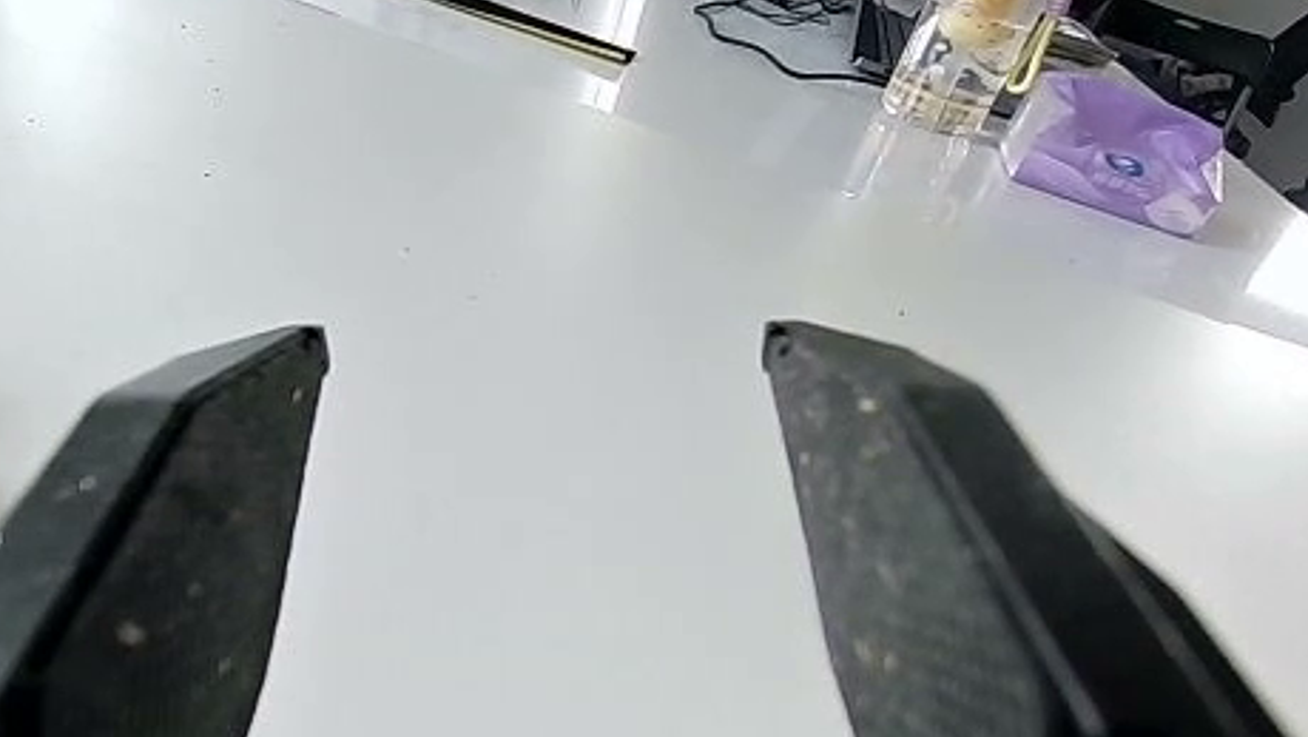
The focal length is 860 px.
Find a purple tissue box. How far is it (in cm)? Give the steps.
Position in the image: (1093, 140)
Endpoints: (1099, 209), (1139, 90)
Apparent size = sqrt((1139 - 1099)^2 + (209 - 90)^2) = 126 px
Real size ≈ 8.8 cm
Depth = focal length * real size / apparent size = 860 * 8.8 / 126 = 60.1 cm
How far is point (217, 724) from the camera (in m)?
0.08
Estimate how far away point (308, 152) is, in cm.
36.1
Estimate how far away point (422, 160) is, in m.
0.38
